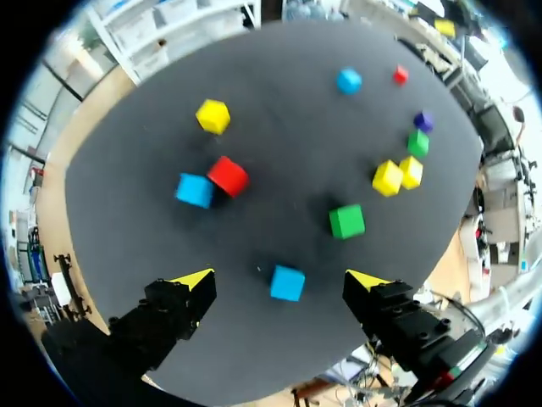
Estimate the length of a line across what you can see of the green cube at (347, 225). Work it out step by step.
Actual size: about 3.4 cm
Edges: (343, 207), (350, 237)
Size in the image = sqrt((350 - 343)^2 + (237 - 207)^2) = 31 px
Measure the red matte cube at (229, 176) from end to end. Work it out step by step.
Actual size: about 4.3 cm
Edges: (214, 165), (244, 188)
Size in the image = sqrt((244 - 214)^2 + (188 - 165)^2) = 38 px
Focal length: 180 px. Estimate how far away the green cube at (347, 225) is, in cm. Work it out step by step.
Depth = focal length * actual size / size in the image = 180 * 3.4 / 31 = 19.7 cm
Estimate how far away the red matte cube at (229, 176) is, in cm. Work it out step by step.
Depth = focal length * actual size / size in the image = 180 * 4.3 / 38 = 20.4 cm
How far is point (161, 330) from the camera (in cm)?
4.4
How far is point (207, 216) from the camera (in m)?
0.21
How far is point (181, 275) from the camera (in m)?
0.19
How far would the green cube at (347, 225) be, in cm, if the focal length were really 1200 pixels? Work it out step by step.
Depth = focal length * actual size / size in the image = 1200 * 3.4 / 31 = 131.6 cm
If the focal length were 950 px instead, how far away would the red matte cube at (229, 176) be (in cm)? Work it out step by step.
Depth = focal length * actual size / size in the image = 950 * 4.3 / 38 = 107.5 cm
